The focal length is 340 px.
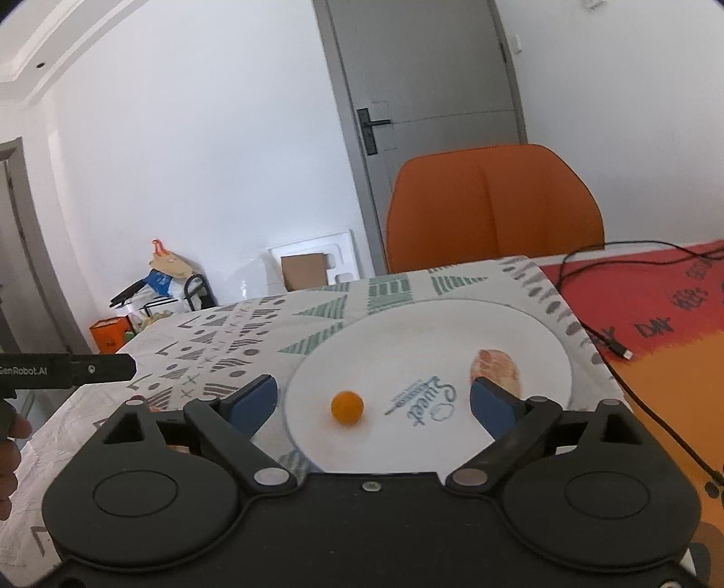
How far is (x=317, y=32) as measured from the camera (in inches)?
49.72

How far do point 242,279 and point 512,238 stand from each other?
137.7cm

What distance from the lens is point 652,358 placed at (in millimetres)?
221

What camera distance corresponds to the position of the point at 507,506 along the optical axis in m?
0.046

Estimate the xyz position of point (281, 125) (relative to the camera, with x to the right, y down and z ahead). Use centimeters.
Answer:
(-45.1, -87.0, 148.6)

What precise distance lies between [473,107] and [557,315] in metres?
1.468

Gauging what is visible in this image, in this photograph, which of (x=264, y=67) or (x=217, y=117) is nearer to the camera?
(x=264, y=67)

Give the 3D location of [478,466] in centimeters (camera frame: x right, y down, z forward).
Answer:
(2.1, 3.3, 5.9)

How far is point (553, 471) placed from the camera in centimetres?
5.3

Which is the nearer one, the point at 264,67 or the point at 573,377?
the point at 573,377

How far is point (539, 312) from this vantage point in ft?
1.013

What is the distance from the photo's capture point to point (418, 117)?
142.7cm

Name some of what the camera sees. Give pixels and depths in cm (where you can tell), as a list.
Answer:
- black cable (607, 337)
- white plate (512, 326): 26.5 cm
- small orange fruit (346, 406): 23.3 cm

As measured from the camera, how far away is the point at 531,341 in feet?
0.795

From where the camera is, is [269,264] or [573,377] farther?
[269,264]

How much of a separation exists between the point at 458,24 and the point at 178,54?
1522 mm

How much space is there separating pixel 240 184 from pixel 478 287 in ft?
5.230

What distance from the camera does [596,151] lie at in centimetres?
85.7
